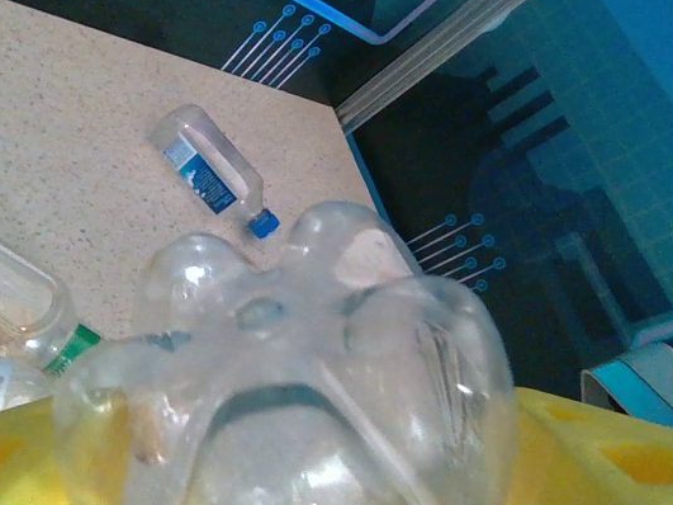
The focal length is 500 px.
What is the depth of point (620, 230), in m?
0.62
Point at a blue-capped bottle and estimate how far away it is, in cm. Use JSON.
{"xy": [189, 138], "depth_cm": 49.7}
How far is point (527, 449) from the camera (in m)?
0.08
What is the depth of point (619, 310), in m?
0.62
